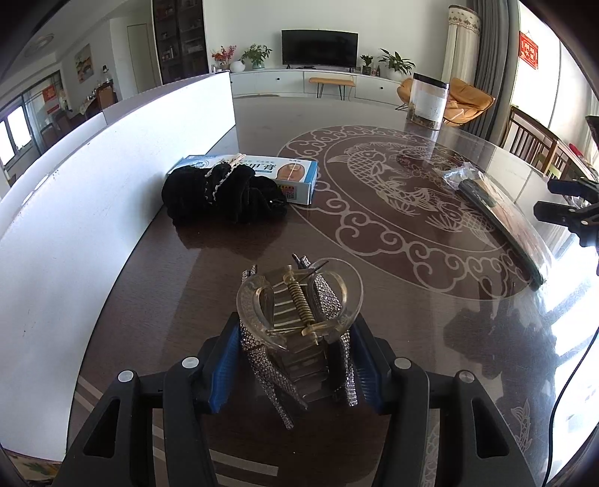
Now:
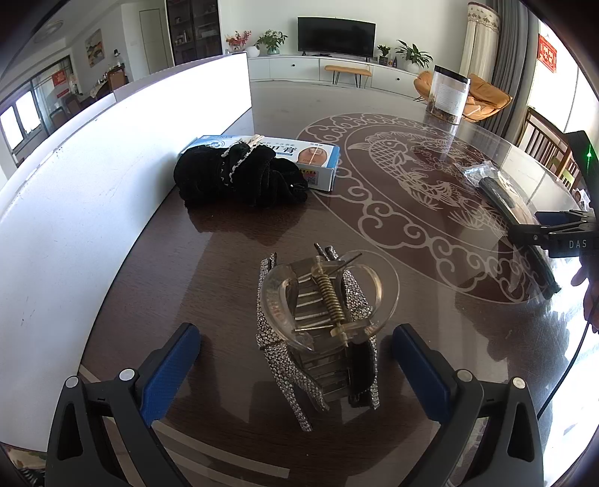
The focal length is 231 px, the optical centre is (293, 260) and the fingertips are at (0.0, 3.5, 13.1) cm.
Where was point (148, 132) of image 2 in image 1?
[137, 154]
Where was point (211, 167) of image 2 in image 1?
[195, 186]
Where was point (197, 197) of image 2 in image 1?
[184, 215]
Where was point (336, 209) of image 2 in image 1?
[315, 221]
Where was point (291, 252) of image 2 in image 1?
[272, 264]
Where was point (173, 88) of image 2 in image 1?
[159, 109]
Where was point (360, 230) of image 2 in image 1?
[338, 240]
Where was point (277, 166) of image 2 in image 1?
[257, 183]
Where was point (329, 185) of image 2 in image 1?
[308, 199]
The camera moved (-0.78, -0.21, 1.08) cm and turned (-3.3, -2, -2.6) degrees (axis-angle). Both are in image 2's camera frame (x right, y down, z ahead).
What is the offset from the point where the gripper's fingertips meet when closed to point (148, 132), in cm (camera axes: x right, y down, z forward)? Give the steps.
Same point in image 1: (137, 154)
Lens distortion: too large to triangulate
Depth ≈ 14.5 cm
Right of the camera ≈ -12.2 cm
Down from the camera ≈ -10.8 cm
Offset = (right, down, depth) − fingertips = (-12.2, -10.8, 14.5) − (0.0, 3.5, 13.1) = (-12.2, -14.3, 1.4) cm
Is that point where the fingertips would close? no
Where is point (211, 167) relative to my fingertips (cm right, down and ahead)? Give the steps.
Same point in image 1: (195, 186)
Lens distortion: too large to triangulate
Depth ≈ 16.1 cm
Right of the camera ≈ -6.3 cm
Down from the camera ≈ -7.2 cm
Offset = (right, down, depth) − fingertips = (-6.3, -7.2, 16.1) − (0.0, 3.5, 13.1) = (-6.3, -10.7, 3.0) cm
Is that point where the fingertips would close? no
